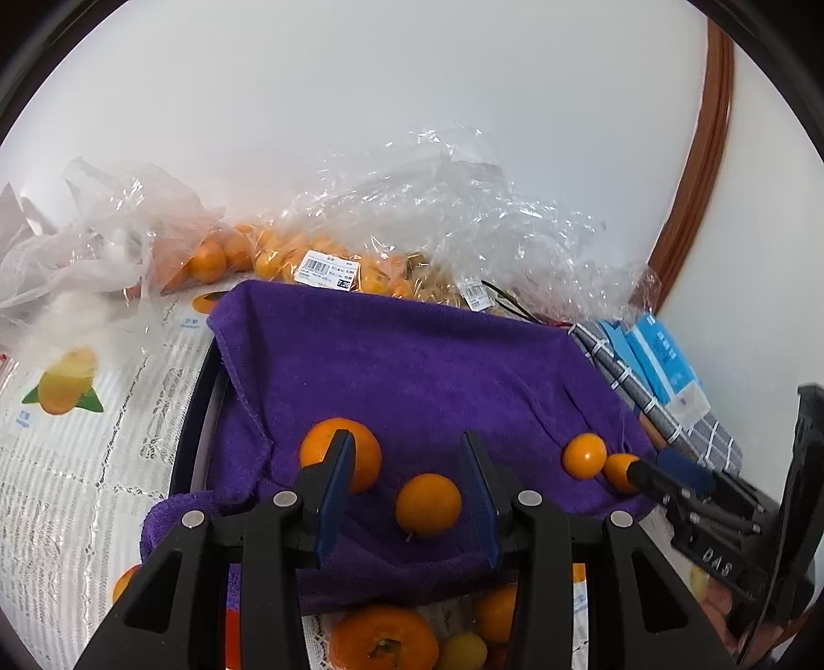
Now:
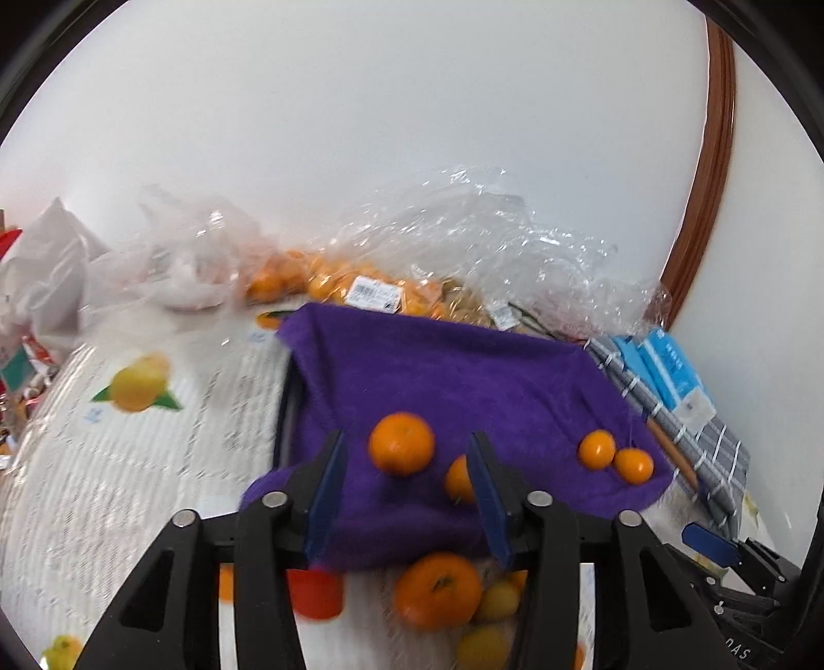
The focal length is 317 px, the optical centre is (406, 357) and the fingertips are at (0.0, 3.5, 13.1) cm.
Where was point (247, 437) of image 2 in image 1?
[166, 443]
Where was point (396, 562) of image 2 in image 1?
[333, 607]
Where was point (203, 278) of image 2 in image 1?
[133, 258]
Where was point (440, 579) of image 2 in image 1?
[380, 642]
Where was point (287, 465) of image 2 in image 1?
[202, 479]
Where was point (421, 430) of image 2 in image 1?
[364, 437]
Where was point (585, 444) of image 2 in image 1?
[572, 449]
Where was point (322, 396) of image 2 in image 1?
[247, 392]
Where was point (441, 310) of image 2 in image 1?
[404, 288]
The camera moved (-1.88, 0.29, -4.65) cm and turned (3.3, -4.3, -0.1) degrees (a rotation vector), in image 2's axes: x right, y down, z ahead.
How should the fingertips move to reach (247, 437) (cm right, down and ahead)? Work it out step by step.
In image 1: (166, 443)
Lens distortion: too large to triangulate
Estimated depth: about 19.0 cm
Right of the camera: about -10.7 cm
Down from the camera: about 5.4 cm
Offset = (right, down, depth) - fingertips = (-10.7, 5.4, 19.0) - (0.0, 3.5, 13.1) = (-10.7, 1.9, 5.9) cm
Between the fingers? no
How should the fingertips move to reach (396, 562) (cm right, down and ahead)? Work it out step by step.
In image 1: (333, 607)
Lens distortion: too large to triangulate
Estimated depth: about 13.7 cm
Right of the camera: about -0.5 cm
Down from the camera: about 10.4 cm
Offset = (right, down, depth) - fingertips = (-0.5, 10.4, 13.7) - (0.0, 3.5, 13.1) = (-0.5, 6.9, 0.6) cm
Between the fingers? no
